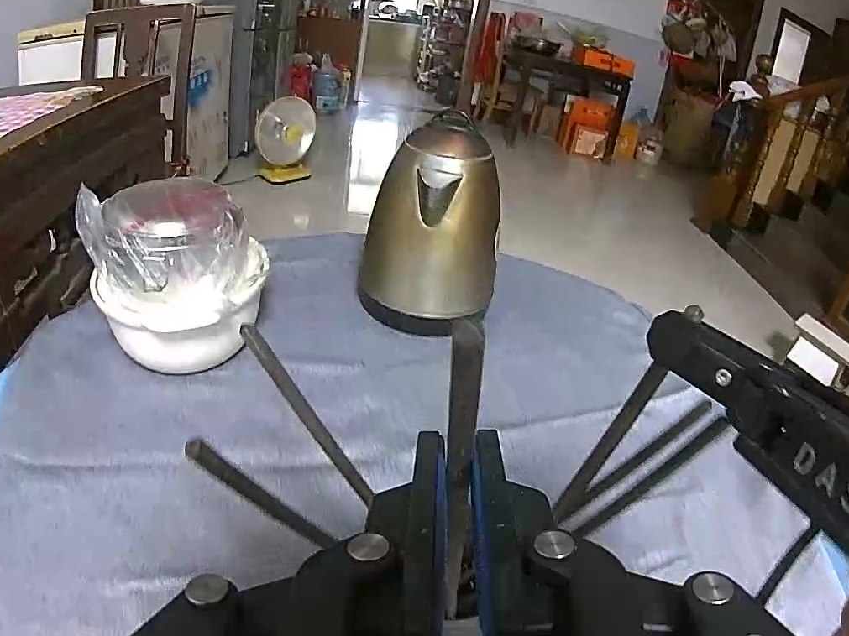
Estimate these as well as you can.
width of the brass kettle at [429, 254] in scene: 0.13 m.
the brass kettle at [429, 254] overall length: 0.24 m.
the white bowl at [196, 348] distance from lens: 0.42 m.
